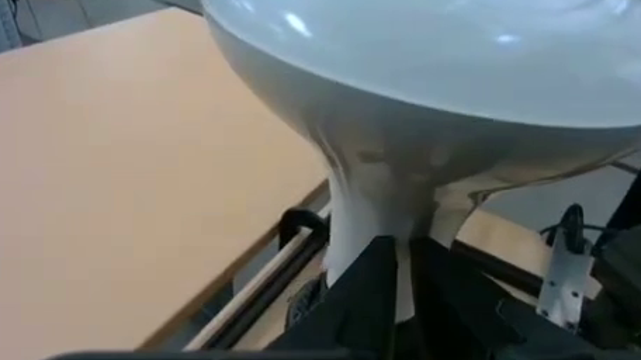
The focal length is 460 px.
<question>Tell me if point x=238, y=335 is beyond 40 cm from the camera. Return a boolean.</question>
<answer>true</answer>
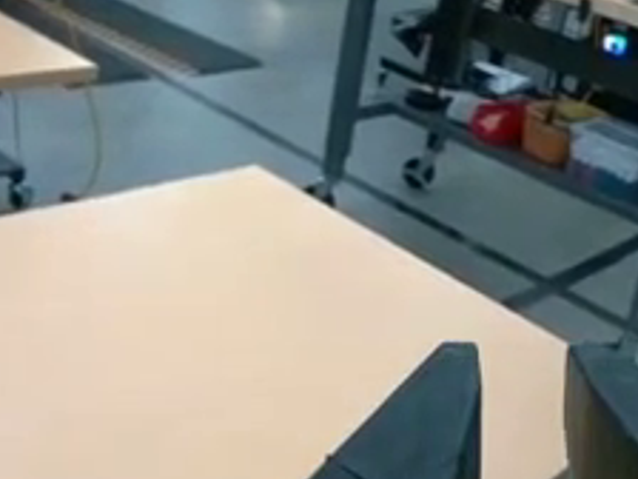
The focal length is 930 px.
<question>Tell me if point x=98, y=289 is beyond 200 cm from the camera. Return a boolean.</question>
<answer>false</answer>
